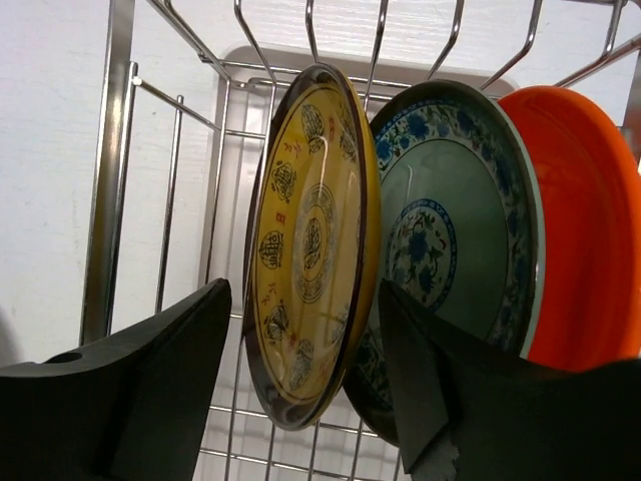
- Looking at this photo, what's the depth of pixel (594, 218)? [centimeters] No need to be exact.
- about 11 centimeters
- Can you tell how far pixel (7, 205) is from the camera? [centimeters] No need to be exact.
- about 28 centimeters
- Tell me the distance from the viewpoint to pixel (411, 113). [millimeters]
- about 175 millimeters
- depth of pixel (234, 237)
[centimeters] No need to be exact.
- about 26 centimeters
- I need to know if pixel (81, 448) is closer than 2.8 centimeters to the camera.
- no
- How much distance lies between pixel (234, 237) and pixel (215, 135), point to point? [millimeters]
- about 67 millimeters
